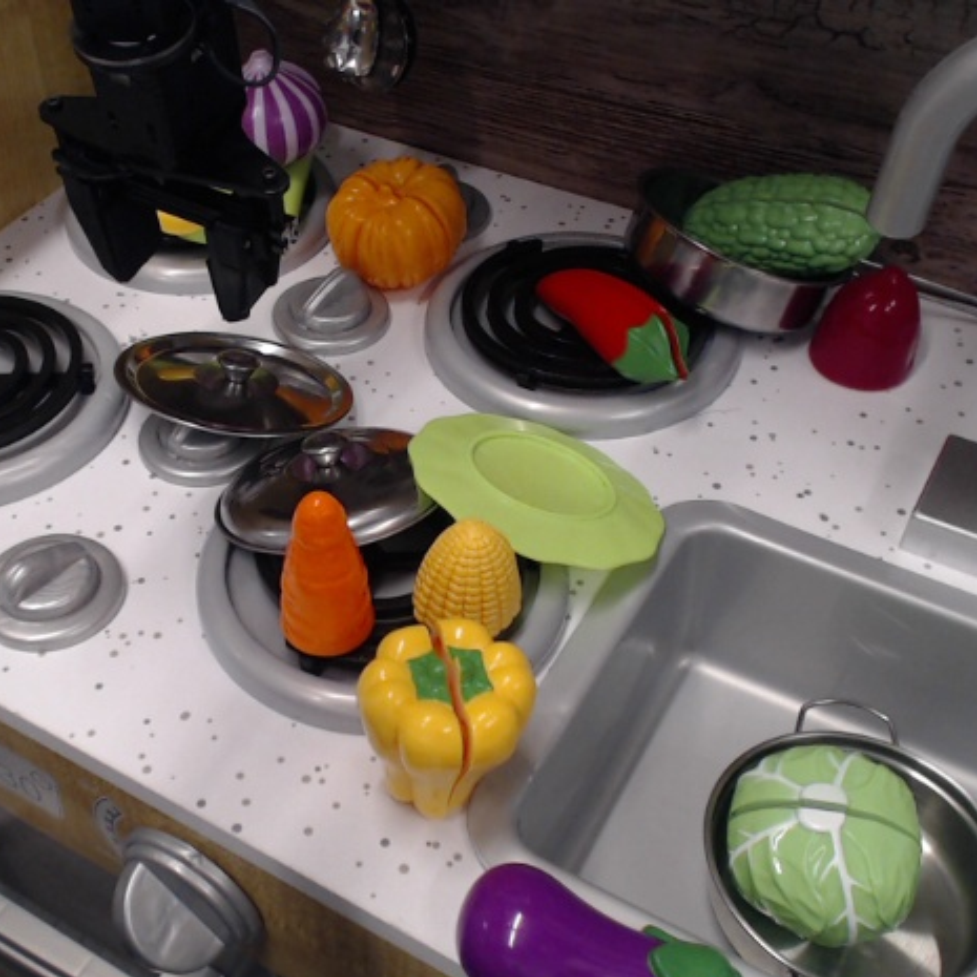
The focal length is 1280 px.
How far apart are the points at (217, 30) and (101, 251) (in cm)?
10.2
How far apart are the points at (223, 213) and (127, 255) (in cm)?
7.0
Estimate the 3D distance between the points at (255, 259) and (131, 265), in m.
0.072
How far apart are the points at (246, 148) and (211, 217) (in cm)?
2.8
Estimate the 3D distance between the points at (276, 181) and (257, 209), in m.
0.016
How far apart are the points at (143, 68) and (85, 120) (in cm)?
6.3
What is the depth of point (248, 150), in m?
0.434
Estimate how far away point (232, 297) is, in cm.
46.1
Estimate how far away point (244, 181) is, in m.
0.424
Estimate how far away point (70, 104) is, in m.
0.455
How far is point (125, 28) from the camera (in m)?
0.392
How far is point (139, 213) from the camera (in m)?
0.488
